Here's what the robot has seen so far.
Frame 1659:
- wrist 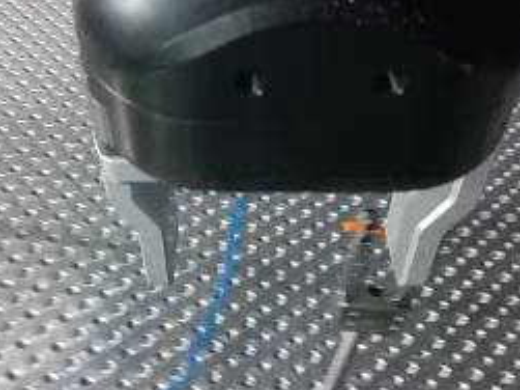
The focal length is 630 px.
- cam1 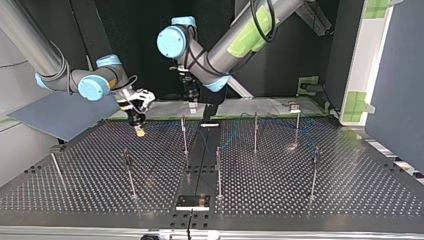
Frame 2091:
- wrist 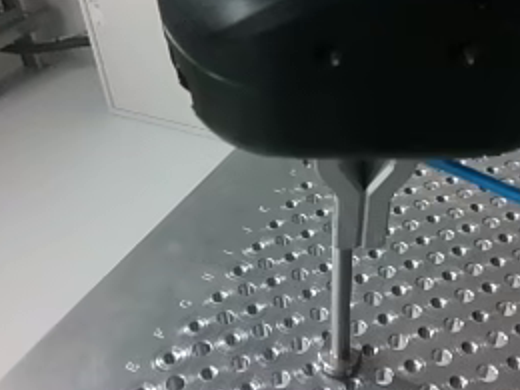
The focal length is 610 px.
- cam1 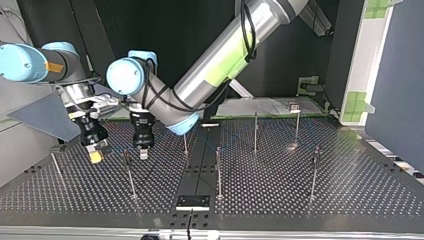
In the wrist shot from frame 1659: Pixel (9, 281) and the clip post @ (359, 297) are 235 millimeters apart.
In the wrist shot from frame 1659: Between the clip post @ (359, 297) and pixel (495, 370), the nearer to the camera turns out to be the clip post @ (359, 297).
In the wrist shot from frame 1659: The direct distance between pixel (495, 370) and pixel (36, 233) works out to 307 millimeters.
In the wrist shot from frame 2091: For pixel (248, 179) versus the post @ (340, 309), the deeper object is pixel (248, 179).
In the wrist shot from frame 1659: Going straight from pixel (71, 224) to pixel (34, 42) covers 223 millimeters.
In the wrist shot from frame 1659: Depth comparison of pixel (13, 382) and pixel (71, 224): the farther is pixel (71, 224).
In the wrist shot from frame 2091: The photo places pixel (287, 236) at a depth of 337 millimeters.
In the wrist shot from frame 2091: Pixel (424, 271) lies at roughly 308 millimeters from the camera.
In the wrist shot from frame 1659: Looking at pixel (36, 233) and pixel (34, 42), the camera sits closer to pixel (36, 233).
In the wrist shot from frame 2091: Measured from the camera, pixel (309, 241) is 332 millimeters away.
